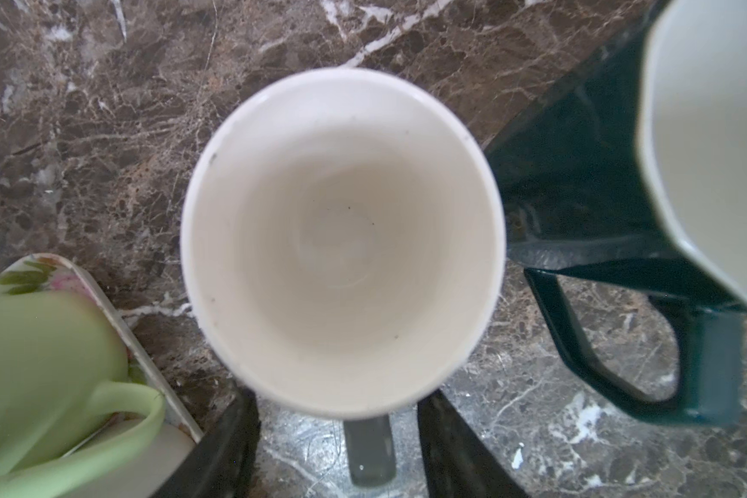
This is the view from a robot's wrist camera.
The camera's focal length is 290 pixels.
[request] In a Ken Burns effect going from the pale green mug at (x=29, y=361) to the black mug at (x=621, y=164), does the view drift left or right? Format: JSON
[reply] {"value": "right"}
[request] From the camera's view, which side of the pale green mug at (x=29, y=361) should I push, left or right, to slide it away from the black mug at (x=621, y=164)? Format: JSON
[reply] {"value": "right"}
[request] Tearing strips off a print of this image starting at its top, which of the black mug at (x=621, y=164) or the pale green mug at (x=29, y=361) is torn away first? Format: JSON
[reply] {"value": "the black mug"}
[request] Of the statements the black mug at (x=621, y=164) is nearer or the pale green mug at (x=29, y=361) is nearer, regarding closeness to the lens, which one holds? Format: JSON
[reply] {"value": "the black mug is nearer"}
